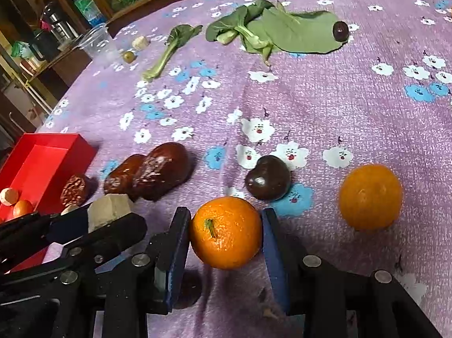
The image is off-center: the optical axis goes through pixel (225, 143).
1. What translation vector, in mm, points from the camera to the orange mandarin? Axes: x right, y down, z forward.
[1, 36, 103]
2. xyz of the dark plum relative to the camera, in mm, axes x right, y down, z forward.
[26, 16, 141]
